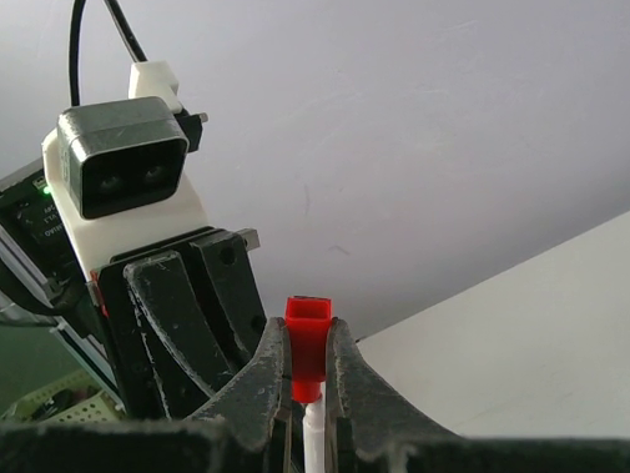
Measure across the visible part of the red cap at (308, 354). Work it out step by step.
Physical size ~ 3.3 cm
Opposite edges: (308, 297), (308, 402)
Apparent size = 402 - 297 = 105 px
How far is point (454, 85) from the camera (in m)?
0.665
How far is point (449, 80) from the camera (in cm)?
66.1
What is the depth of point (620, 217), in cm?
70.0
